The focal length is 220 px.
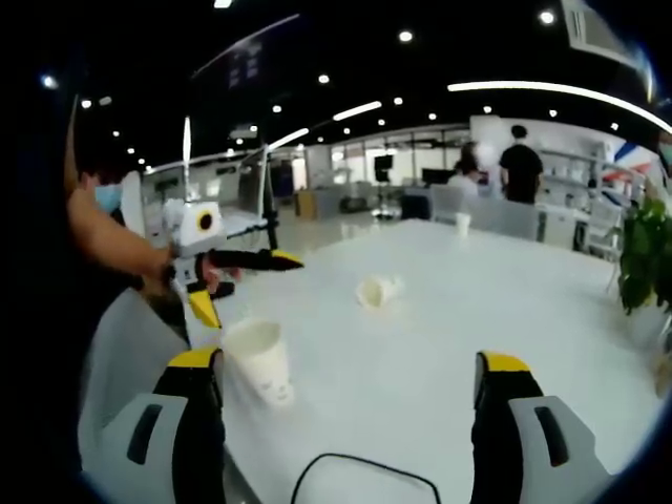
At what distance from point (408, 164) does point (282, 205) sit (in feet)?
11.873

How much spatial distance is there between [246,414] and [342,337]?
8.38 inches

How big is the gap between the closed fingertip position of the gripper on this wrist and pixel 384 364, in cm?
21.4

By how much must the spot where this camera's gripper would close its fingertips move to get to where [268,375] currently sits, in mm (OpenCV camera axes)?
(-101, 82, 89)

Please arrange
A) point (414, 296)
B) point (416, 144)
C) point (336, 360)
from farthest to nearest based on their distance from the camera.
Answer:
point (416, 144), point (414, 296), point (336, 360)

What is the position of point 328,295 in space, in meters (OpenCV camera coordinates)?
(-0.045, 0.095, 0.519)

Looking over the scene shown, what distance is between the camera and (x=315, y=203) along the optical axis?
537.4 cm

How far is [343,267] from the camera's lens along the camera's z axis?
67.9 cm

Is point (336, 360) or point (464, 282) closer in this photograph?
point (336, 360)

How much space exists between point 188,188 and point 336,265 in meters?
5.955

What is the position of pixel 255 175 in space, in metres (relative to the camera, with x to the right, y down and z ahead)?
(-0.321, -0.279, 0.703)

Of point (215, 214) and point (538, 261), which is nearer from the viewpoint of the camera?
point (215, 214)

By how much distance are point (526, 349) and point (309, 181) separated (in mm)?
6118

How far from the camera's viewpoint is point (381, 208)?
549.1 centimetres

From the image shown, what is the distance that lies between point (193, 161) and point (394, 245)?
20.003ft

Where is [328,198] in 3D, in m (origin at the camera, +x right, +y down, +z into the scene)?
(-0.481, -1.424, 5.518)

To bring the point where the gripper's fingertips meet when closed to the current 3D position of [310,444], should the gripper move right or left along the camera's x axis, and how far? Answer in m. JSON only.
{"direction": "left", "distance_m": 0.053}

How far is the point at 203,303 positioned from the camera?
0.180 metres

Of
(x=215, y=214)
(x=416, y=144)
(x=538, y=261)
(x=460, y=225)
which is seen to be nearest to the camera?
(x=215, y=214)

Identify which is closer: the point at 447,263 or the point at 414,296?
the point at 414,296

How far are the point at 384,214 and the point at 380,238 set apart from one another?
4.490 meters

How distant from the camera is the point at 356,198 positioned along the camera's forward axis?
18.801 feet

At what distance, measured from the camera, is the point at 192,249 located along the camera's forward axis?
23.3 cm

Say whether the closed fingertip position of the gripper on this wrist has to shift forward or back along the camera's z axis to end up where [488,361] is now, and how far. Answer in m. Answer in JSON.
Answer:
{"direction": "back", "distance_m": 0.046}

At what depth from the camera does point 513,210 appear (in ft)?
2.848

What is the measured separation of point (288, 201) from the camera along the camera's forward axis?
589.2 cm

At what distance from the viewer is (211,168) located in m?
4.841
